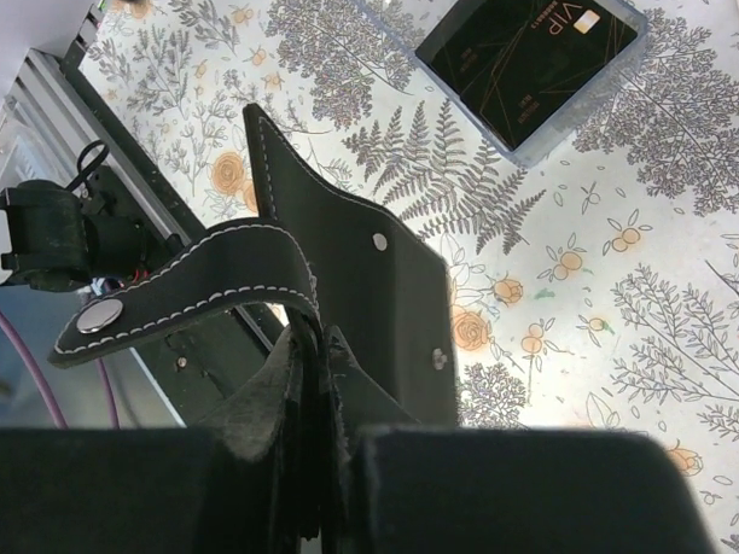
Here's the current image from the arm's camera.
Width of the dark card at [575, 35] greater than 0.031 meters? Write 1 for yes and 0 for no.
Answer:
1
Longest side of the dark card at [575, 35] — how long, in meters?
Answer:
0.094 meters
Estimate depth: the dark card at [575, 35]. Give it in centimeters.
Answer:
32.1 centimeters
